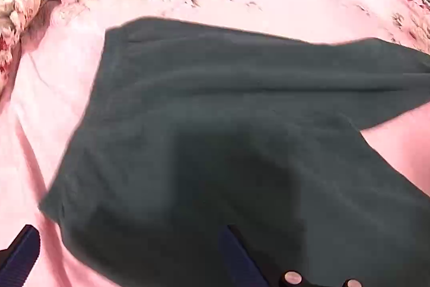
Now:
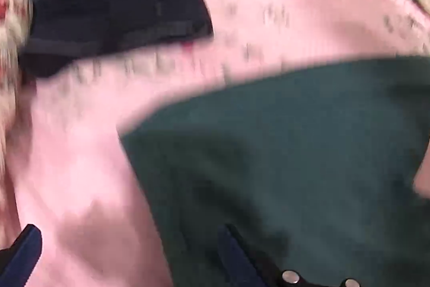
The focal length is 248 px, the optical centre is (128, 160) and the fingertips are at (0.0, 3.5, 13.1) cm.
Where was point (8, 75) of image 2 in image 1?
out of view
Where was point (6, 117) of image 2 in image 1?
[29, 6]
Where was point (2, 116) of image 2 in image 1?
[26, 5]
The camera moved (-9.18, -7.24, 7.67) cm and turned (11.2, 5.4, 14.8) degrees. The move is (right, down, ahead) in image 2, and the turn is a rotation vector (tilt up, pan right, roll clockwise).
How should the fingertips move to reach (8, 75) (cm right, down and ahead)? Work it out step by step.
Match in image 1: out of view, so can't triangulate
Estimated depth: about 26.3 cm
Right of the camera: about -14.6 cm
Down from the camera: about -10.3 cm
Offset = (right, down, depth) - fingertips = (-14.6, -10.3, 26.3) - (0.0, 3.5, 13.1) = (-14.6, -13.8, 13.2) cm
Would the fingertips close on that exact spot? no
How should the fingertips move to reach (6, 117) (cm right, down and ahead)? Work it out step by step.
Match in image 1: (29, 6)
Lens distortion: too large to triangulate
Estimated depth: about 25.4 cm
Right of the camera: about -13.9 cm
Down from the camera: about -4.9 cm
Offset = (right, down, depth) - fingertips = (-13.9, -4.9, 25.4) - (0.0, 3.5, 13.1) = (-13.9, -8.4, 12.3) cm
Would the fingertips close on that exact spot? no
